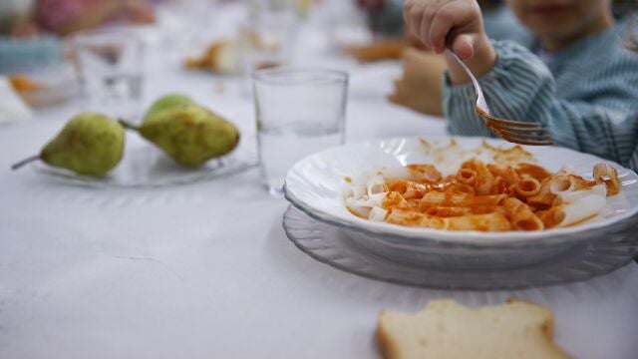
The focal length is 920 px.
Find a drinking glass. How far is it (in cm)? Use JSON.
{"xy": [296, 117], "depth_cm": 73.0}
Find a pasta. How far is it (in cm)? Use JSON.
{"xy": [482, 196], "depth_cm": 59.0}
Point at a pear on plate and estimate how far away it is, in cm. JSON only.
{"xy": [189, 134], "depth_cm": 74.3}
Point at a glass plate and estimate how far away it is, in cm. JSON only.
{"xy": [155, 169], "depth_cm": 76.8}
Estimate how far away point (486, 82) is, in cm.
77.3
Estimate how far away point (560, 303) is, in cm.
53.4
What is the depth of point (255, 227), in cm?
64.4
